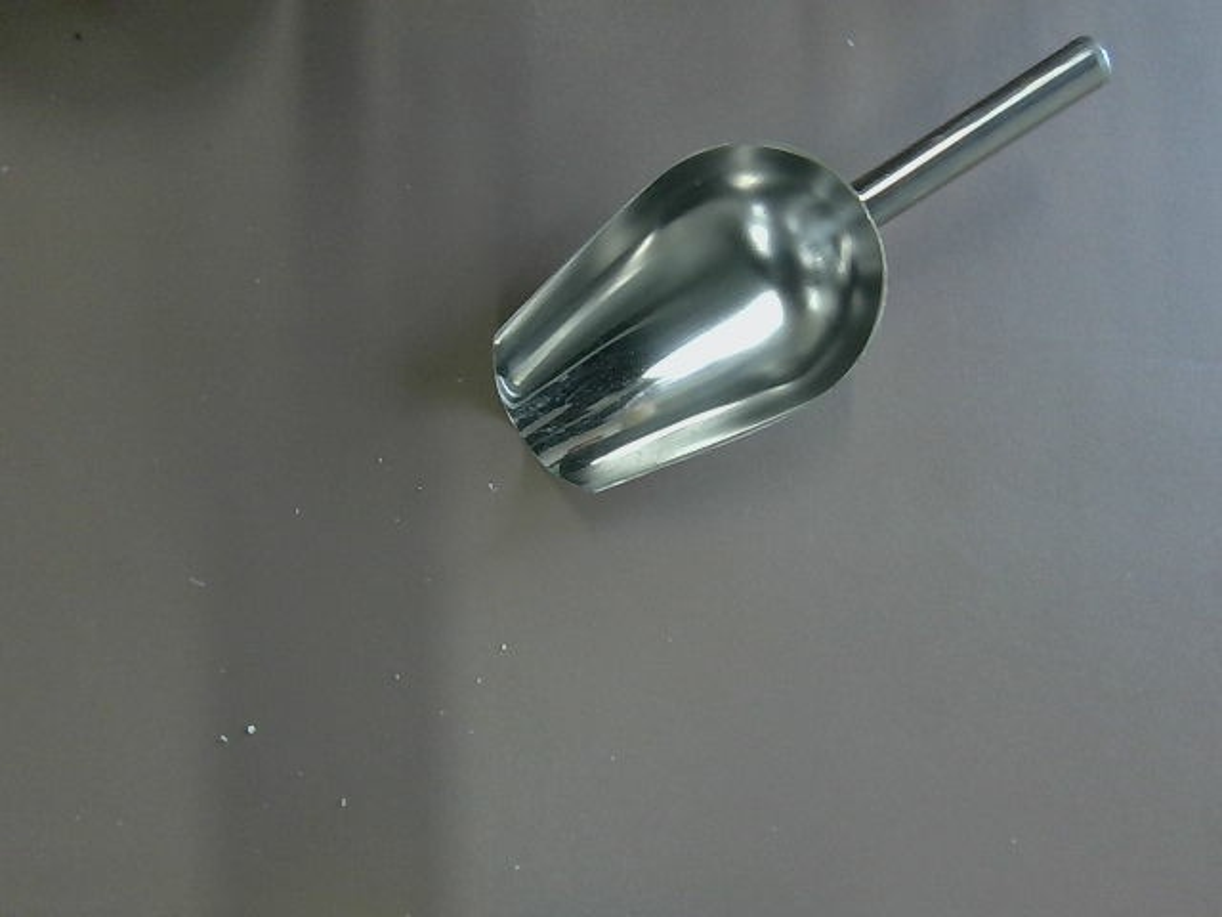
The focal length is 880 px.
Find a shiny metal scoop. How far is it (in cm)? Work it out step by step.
Pixel: (722, 300)
Edges: (730, 145), (875, 320)
Size in the image = √((875 - 730)² + (320 - 145)²) = 227 px
True size ≈ 8.1 cm
Depth = focal length · true size / size in the image = 880 · 8.1 / 227 = 31.4 cm
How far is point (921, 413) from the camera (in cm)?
35.3
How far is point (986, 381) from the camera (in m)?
0.35
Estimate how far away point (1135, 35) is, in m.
0.35
